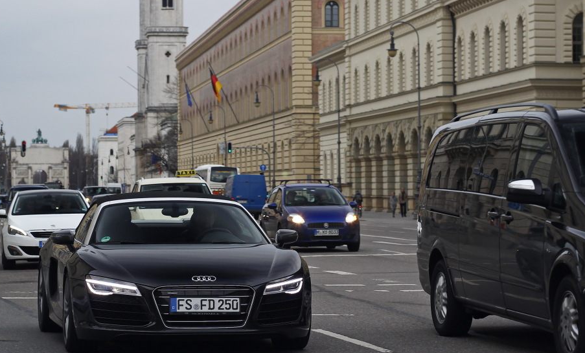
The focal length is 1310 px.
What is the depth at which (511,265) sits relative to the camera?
412 inches

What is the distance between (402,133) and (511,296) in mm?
64331

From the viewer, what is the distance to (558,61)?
5771 cm

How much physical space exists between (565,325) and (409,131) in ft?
209

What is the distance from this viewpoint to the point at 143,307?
9890 mm

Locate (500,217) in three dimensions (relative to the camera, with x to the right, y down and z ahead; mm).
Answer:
(1694, 338, 10672)

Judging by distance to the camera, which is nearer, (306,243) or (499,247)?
(499,247)

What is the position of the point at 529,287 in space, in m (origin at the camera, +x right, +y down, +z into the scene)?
(1.83, 0.86, 10.12)

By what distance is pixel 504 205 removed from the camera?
420 inches

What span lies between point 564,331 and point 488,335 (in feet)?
8.44

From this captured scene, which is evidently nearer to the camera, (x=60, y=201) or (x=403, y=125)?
(x=60, y=201)

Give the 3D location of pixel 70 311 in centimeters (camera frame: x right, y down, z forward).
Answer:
(-177, 108, 1047)

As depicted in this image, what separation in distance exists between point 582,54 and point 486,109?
48.5 metres

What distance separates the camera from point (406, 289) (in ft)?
61.0

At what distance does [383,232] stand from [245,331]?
34305 mm

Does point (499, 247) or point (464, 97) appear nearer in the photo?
point (499, 247)

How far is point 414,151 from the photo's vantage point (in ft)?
235

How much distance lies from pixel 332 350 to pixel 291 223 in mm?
18830

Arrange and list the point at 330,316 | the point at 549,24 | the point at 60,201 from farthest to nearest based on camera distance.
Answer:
the point at 549,24, the point at 60,201, the point at 330,316

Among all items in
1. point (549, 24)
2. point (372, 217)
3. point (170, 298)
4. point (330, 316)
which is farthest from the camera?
point (372, 217)

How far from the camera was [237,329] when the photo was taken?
1005cm

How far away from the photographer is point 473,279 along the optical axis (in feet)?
37.0

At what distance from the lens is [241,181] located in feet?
213
